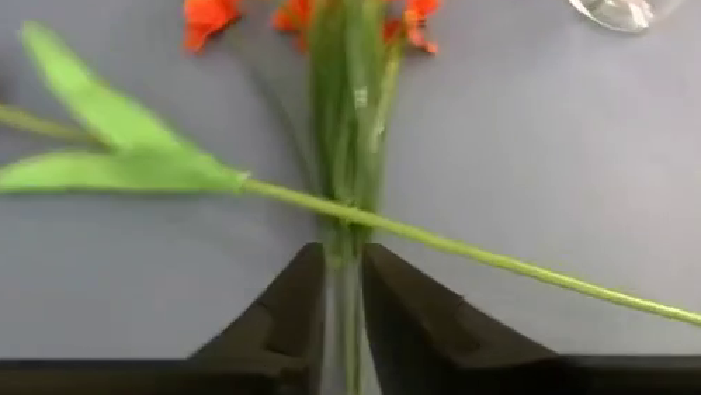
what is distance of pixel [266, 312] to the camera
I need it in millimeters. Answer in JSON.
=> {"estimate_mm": 70}
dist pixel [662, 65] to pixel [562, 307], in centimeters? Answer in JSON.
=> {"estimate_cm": 15.8}
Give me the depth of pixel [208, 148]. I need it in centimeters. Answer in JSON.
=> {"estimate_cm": 18.6}
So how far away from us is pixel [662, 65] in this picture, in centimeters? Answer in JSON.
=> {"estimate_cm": 25.7}
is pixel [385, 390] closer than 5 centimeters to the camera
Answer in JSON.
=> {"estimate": false}
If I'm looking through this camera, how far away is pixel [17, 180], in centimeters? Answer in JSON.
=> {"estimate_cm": 16.1}
